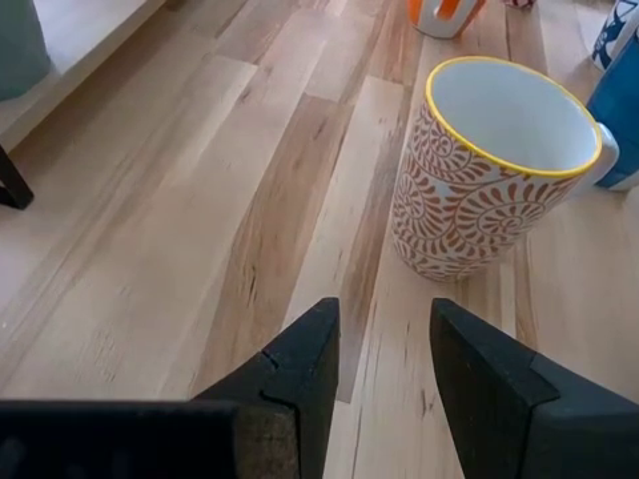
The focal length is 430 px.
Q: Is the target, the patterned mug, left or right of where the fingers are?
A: right
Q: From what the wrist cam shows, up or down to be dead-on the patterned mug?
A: up
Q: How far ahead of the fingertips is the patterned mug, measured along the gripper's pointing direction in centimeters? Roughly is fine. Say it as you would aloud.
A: eight centimetres
